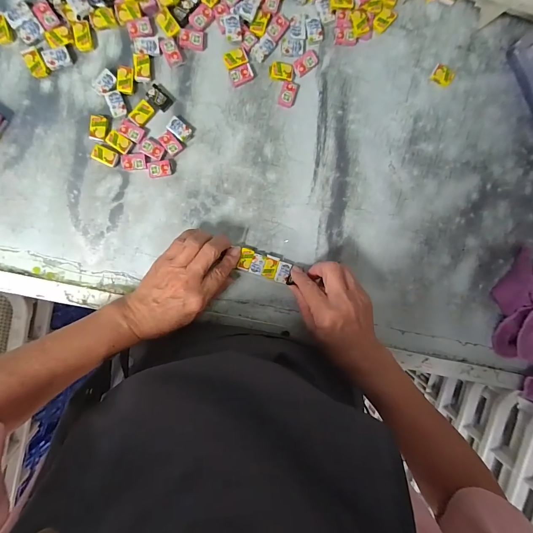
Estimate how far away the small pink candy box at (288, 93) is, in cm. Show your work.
Endpoints: (291, 82), (284, 107)
True size: about 3.2 cm
Apparent size = sqrt((291 - 284)^2 + (107 - 82)^2) = 26 px
Focal length: about 310 px
Depth = focal length * true size / apparent size = 310 * 3.2 / 26 = 38.2 cm
